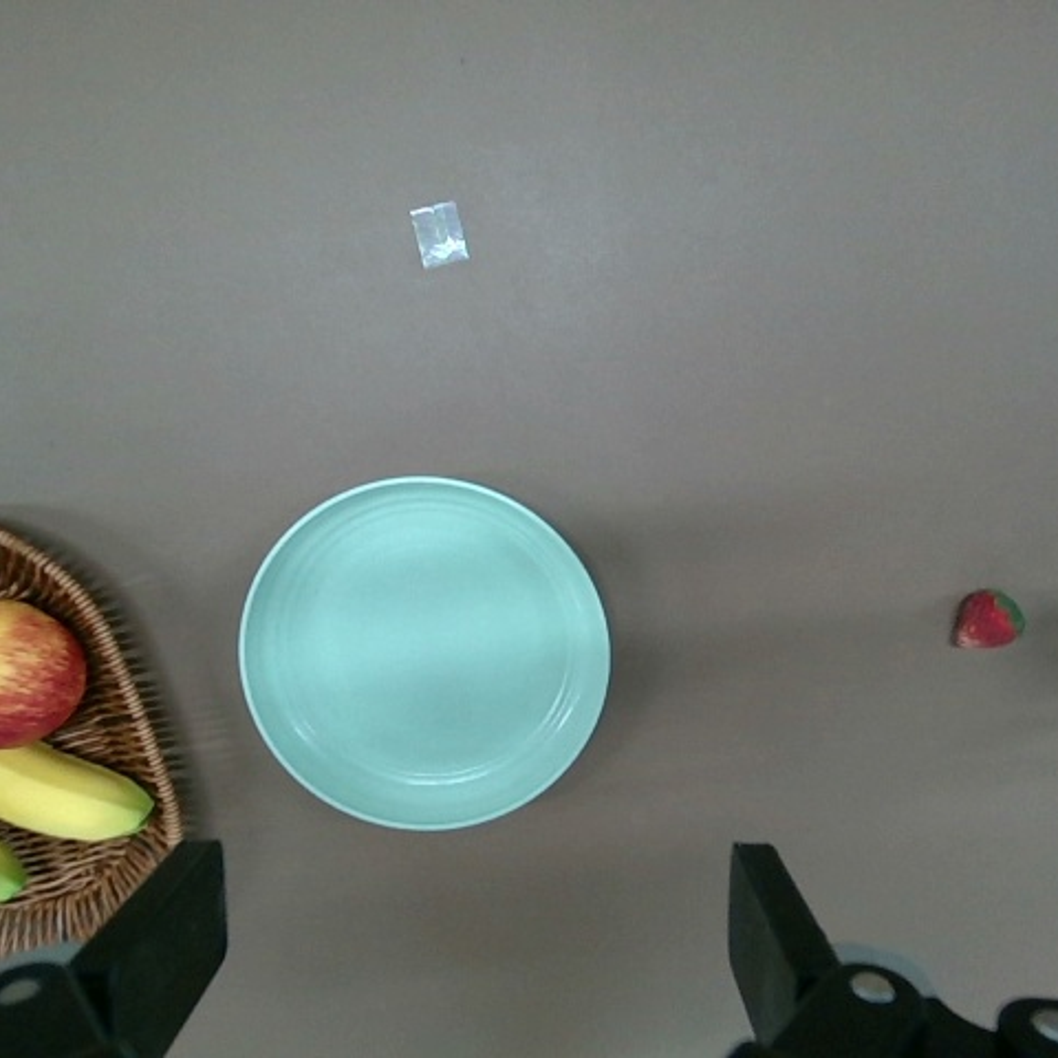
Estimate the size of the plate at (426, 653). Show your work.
Physical span: about 19.9 cm
Opposite edges: (239, 653), (609, 653)
Span in pixels = 609 - 239 = 370 px
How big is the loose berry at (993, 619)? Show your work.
Physical span: about 3.6 cm
Opposite edges: (955, 619), (1023, 619)
Span in pixels = 1023 - 955 = 68 px
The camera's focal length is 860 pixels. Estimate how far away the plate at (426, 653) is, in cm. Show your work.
Depth = focal length * physical span / span in pixels = 860 * 19.9 / 370 = 46.3 cm
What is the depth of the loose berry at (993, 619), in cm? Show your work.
Depth = focal length * physical span / span in pixels = 860 * 3.6 / 68 = 45.5 cm
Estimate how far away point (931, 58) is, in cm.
43.1
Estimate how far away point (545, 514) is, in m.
0.47
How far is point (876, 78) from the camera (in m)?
0.43
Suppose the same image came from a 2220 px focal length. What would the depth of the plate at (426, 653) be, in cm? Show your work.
Depth = focal length * physical span / span in pixels = 2220 * 19.9 / 370 = 119.4 cm
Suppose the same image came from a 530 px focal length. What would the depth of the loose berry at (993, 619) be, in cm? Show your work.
Depth = focal length * physical span / span in pixels = 530 * 3.6 / 68 = 28.1 cm
